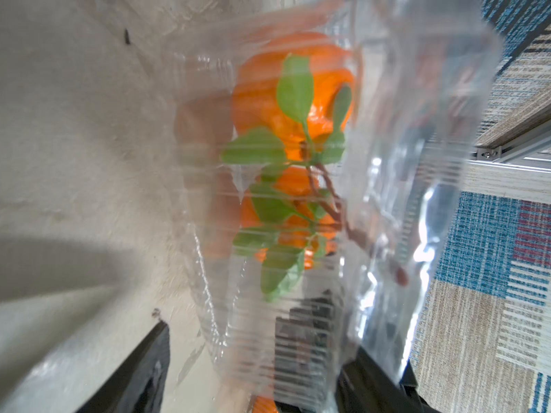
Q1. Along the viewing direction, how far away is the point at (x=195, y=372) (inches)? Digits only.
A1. 6.6

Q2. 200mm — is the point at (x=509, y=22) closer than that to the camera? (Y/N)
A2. N

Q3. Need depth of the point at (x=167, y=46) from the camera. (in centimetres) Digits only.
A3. 8.9

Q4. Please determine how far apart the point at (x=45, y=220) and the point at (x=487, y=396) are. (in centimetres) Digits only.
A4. 83.4

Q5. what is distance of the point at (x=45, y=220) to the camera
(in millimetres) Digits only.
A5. 60

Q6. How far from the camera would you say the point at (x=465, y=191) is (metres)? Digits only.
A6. 0.629

